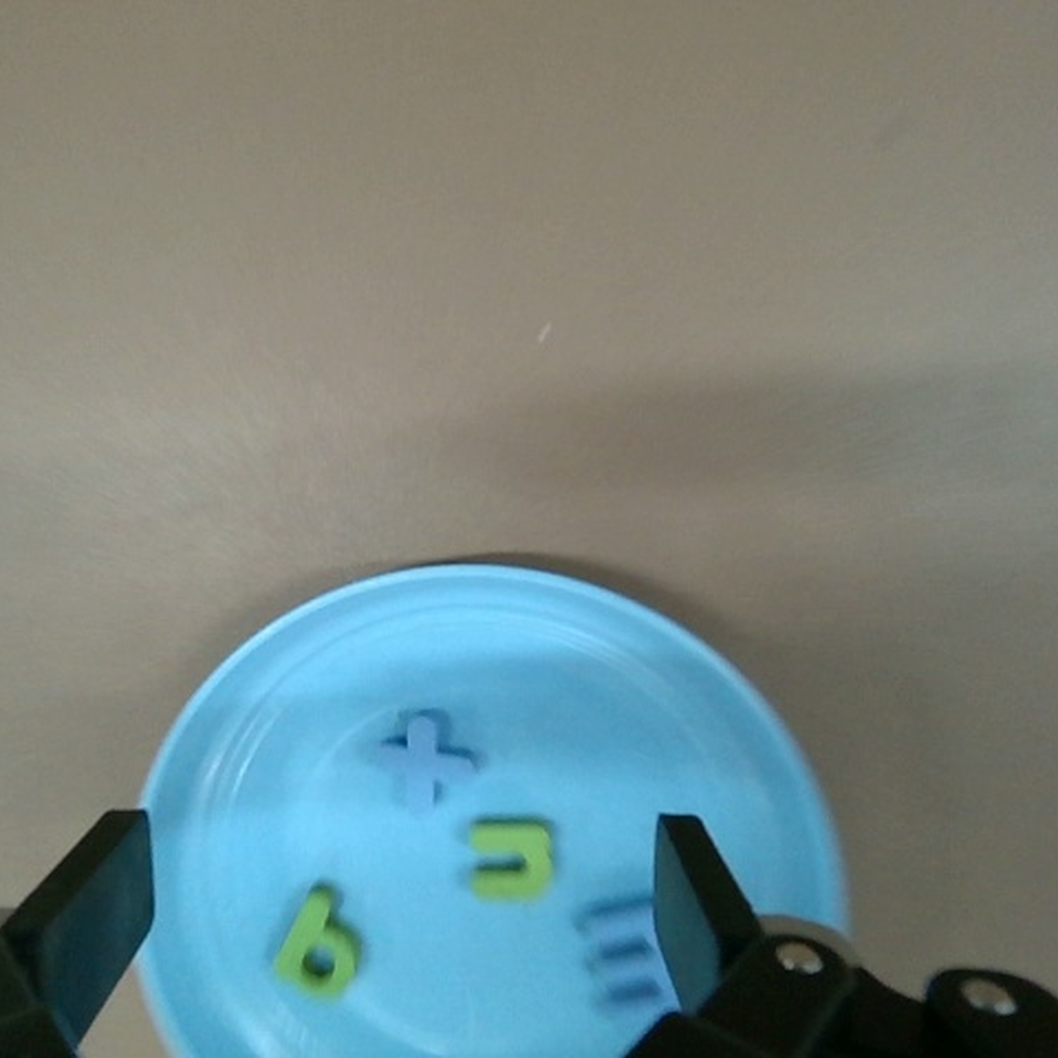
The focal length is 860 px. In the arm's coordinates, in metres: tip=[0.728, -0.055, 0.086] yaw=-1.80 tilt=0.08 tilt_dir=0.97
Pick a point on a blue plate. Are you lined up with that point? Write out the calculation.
Blue plate: at (737, 728)
Spot straight below the gripper: (444, 730)
Offset right in the picture ≈ 0.082 m
Offset up in the picture ≈ 0.005 m
Picture right, in the arm's axes = (cos(yaw), sin(yaw)) = (cos(-1.80), sin(-1.80)) = (-0.227, -0.974)
Picture up, in the arm's axes = (-sin(yaw), cos(yaw)) = (0.974, -0.227)
Move = offset right × picture right + offset up × picture up = 0.082 × (-0.227, -0.974) + 0.005 × (0.974, -0.227) = (-0.014, -0.081) m
Goal = tip + move = (0.728, -0.055) + (-0.014, -0.081) = (0.714, -0.136) m
Length of the move = √((-0.014)² + (-0.081)²) = 0.082 m
Lined up (within 0.02 m)? 0.082 ≥ 0.02, so no
